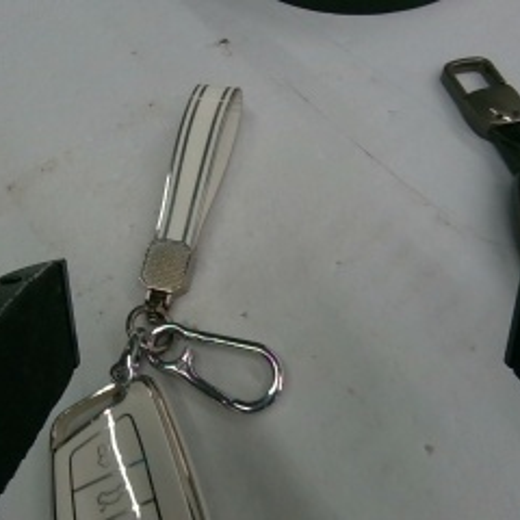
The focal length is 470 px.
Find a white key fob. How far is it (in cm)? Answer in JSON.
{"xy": [124, 479], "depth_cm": 12.4}
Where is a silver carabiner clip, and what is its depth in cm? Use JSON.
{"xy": [178, 367], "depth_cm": 14.7}
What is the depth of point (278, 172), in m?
0.185
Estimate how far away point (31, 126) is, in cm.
20.8
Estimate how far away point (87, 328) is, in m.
0.159
